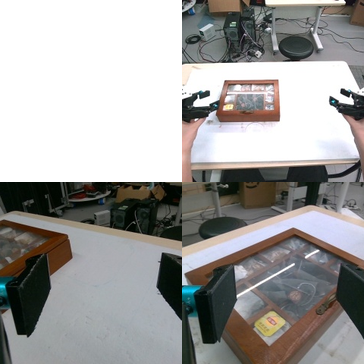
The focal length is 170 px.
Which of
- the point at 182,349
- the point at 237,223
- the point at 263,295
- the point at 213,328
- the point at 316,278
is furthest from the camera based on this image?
the point at 237,223

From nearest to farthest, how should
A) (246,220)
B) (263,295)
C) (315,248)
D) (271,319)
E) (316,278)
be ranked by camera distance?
(271,319) → (263,295) → (316,278) → (315,248) → (246,220)

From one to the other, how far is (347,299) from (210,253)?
14.73 inches

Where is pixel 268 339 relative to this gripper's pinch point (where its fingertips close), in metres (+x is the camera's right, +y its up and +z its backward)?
(-0.014, -0.068, -0.072)

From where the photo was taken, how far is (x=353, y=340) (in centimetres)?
24.6

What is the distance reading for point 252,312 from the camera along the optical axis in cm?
21.5

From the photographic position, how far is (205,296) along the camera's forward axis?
75 mm

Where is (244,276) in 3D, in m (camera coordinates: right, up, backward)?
(-0.046, -0.006, -0.267)

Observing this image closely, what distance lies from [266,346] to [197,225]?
222.7 cm

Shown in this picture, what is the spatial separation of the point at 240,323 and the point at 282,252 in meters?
0.175

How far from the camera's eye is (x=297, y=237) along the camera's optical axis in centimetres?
37.7

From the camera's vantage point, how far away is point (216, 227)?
103.5cm

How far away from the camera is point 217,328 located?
0.271ft

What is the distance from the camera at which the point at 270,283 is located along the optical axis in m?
0.259

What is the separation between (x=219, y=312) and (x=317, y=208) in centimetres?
74.4

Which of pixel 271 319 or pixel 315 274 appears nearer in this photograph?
pixel 271 319

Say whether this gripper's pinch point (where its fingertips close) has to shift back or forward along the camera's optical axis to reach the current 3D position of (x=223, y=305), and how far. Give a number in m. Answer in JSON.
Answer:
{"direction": "back", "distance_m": 0.023}

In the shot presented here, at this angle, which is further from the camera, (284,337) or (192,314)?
(284,337)

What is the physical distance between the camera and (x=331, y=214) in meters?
0.669

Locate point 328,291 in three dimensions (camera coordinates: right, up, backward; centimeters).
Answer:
(8.3, -2.8, -24.8)

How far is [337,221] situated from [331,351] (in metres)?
0.506

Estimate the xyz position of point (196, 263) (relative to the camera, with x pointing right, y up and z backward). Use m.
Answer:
(-0.176, 0.022, -0.374)

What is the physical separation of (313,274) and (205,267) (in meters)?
0.180

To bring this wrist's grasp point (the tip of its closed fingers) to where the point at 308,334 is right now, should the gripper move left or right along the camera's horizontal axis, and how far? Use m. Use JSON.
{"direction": "right", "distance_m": 0.033}

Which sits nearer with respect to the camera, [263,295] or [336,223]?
[263,295]

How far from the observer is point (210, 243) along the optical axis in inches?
17.79

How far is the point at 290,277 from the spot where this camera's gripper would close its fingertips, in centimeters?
16.1
